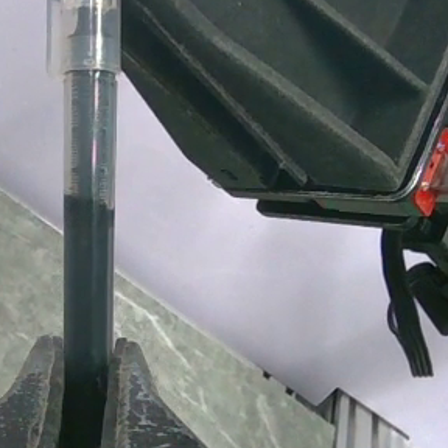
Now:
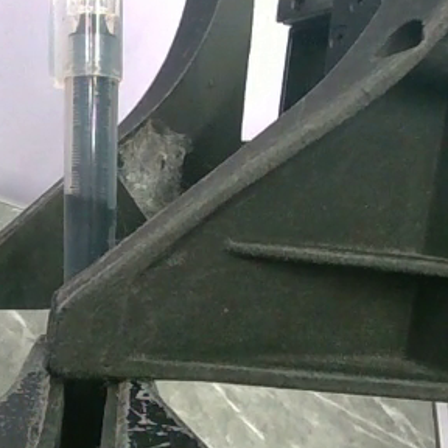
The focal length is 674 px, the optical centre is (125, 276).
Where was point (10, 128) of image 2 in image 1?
[4, 103]
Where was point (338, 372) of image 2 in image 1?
moved
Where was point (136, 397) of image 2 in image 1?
on the gripper
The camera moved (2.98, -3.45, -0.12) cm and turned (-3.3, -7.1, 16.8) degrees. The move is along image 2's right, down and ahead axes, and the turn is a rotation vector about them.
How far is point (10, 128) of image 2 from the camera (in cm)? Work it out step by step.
Match in image 1: (4, 103)
Lens distortion: small
Without the rotation = (4, 103) rotated by (3.3, 7.1, -16.8) degrees = (36, 96)
Disparity in y = 96 − 128 = -32 px
Pixels from centre = 96 − 276 = -180 px
Depth = (focal length × move down − pixels from centre × move ahead) / disparity = (674 × (-3.45) − (-180) × (-0.12)) / (-32) = (-2325.3 − 21.6) / (-32) = -2346.9 / (-32) = 73.3 cm
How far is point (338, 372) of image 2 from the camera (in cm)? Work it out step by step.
Match in image 1: it moved, so can't triangulate
Estimated depth ≈ 12.1 cm
